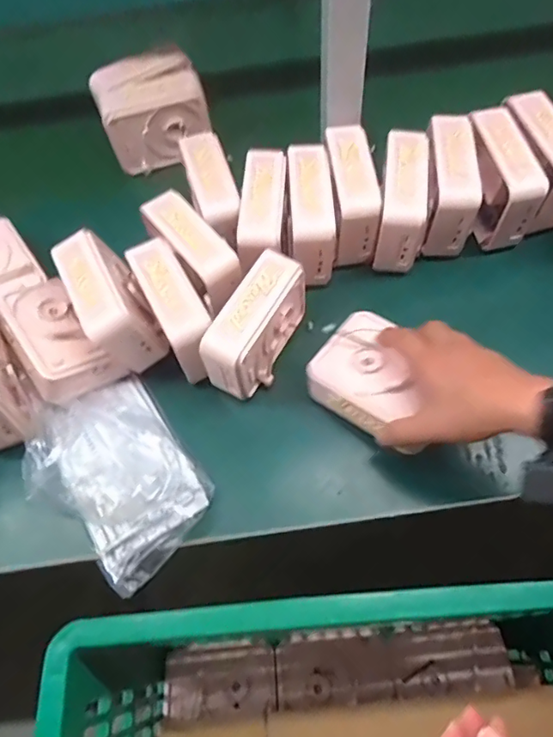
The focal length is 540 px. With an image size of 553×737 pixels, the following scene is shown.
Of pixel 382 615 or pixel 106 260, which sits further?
pixel 106 260

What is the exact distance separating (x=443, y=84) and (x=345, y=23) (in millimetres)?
432

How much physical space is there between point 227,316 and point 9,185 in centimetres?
62.0

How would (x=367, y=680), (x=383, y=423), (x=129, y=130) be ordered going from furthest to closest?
1. (x=129, y=130)
2. (x=367, y=680)
3. (x=383, y=423)

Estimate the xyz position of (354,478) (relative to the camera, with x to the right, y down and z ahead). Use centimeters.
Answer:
(8.2, 11.6, 56.6)

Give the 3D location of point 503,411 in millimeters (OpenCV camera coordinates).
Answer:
(164, 31, 387)

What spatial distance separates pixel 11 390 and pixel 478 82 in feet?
2.666

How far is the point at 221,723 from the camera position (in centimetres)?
57.2

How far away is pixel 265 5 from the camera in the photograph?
86.8cm

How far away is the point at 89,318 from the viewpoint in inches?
19.08

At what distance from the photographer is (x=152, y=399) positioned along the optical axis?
1.844ft

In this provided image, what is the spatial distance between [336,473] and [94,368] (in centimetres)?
27.1

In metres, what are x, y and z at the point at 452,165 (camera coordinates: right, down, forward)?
(0.183, -0.210, 0.554)

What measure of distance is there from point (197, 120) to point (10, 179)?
39.9 cm

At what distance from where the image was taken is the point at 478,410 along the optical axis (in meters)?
0.397

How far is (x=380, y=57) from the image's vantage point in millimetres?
840

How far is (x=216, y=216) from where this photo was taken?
0.537m

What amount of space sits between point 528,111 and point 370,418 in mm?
372

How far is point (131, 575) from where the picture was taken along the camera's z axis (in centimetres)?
48.5

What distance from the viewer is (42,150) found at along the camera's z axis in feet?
2.863

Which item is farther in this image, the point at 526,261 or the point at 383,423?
the point at 526,261

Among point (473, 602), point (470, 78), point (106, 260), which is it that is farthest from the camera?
point (470, 78)

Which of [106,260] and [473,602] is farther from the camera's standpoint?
[106,260]
